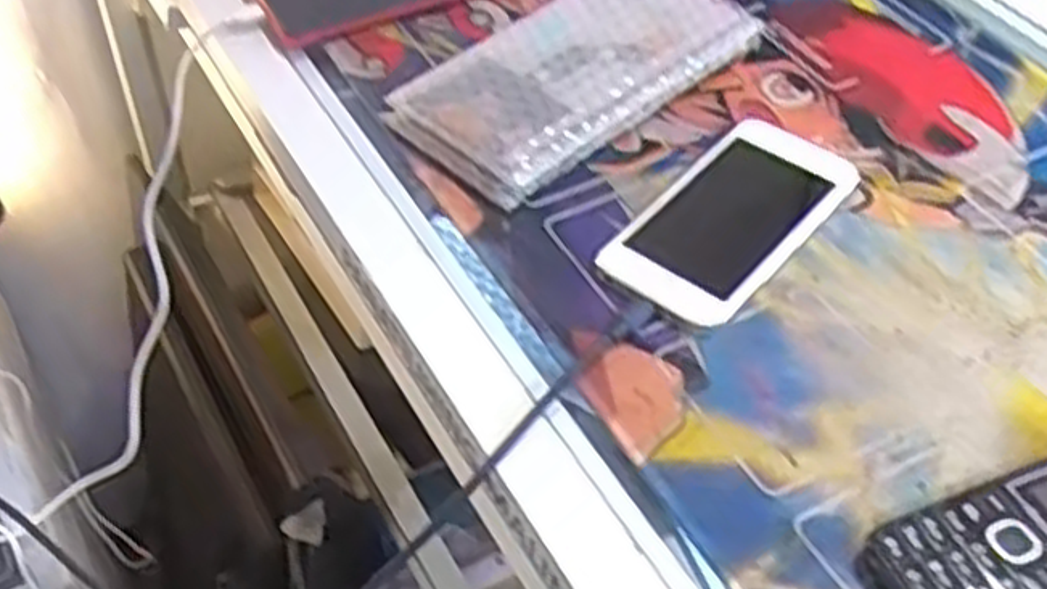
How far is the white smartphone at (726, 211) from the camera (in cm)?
48.2
